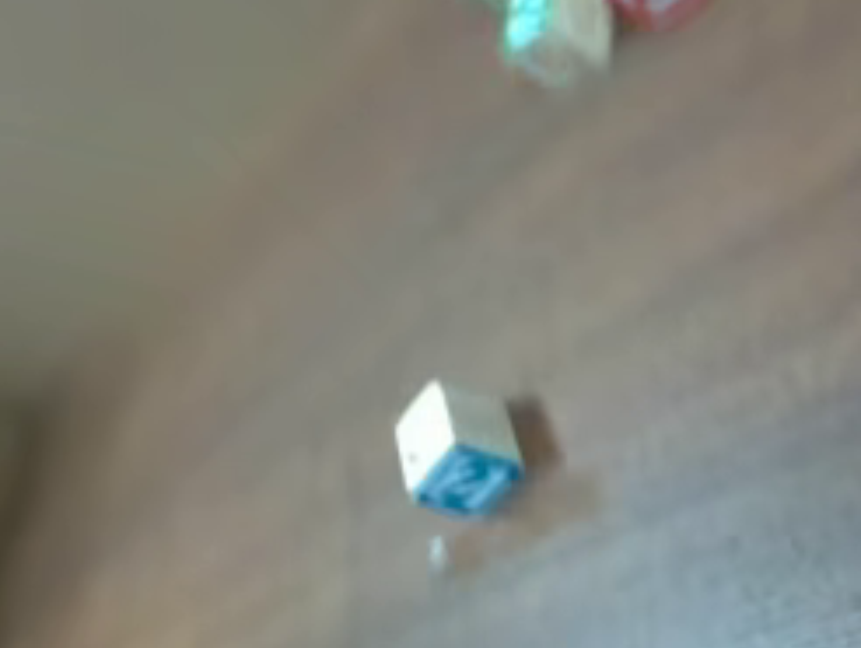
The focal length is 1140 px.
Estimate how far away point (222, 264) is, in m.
0.751
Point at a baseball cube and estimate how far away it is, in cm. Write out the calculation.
Pixel: (456, 432)
Edges: (458, 390), (458, 513)
Size in the image = 513 − 390 = 123 px
Physical size ≈ 4.2 cm
Depth = focal length × physical size ÷ size in the image = 1140 × 4.2 ÷ 123 = 38.9 cm
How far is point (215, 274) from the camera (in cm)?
76.1
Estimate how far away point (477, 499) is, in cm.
38.9
